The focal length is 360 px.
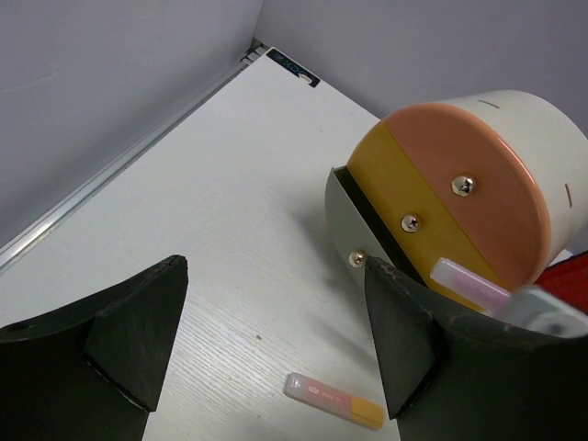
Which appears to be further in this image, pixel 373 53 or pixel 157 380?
pixel 373 53

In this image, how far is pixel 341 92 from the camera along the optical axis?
71.1 cm

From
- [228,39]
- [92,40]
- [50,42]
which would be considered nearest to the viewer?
[50,42]

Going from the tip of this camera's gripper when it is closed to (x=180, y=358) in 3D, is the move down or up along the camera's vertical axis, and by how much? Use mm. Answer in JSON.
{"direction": "down", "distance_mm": 121}

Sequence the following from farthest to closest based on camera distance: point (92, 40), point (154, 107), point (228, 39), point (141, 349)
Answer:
1. point (228, 39)
2. point (154, 107)
3. point (92, 40)
4. point (141, 349)

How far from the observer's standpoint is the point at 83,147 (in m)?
0.427

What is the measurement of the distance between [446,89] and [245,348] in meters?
0.541

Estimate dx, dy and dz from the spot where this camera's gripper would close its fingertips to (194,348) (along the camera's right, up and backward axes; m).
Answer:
(-0.092, -0.114, -0.227)

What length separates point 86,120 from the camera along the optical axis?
1.336 ft

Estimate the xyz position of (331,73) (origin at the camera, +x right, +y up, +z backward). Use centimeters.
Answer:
(8.5, 29.0, -69.5)

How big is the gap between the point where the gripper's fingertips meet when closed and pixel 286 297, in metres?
0.303

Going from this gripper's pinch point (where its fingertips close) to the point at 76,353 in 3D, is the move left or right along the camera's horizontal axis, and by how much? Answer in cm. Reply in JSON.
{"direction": "left", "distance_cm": 3.8}

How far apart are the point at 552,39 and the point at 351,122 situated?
1.024 feet

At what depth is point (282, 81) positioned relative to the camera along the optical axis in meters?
0.650

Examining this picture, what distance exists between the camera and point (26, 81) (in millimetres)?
307

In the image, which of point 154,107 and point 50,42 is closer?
point 50,42

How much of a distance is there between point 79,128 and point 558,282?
2.077ft

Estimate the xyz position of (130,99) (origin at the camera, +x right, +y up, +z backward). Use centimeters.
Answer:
(-20.1, 16.0, -46.1)

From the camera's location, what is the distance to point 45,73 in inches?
12.61

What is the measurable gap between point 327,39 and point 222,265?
0.467 m

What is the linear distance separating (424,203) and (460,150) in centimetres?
6.7

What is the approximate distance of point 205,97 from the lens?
0.583 metres

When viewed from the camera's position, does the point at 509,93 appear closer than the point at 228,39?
Yes

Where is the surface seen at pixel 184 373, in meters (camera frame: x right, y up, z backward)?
(-0.104, -0.151, -0.362)

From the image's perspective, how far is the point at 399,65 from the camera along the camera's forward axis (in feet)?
2.067

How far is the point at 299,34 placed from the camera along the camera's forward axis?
668 mm

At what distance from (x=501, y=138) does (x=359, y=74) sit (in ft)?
1.383
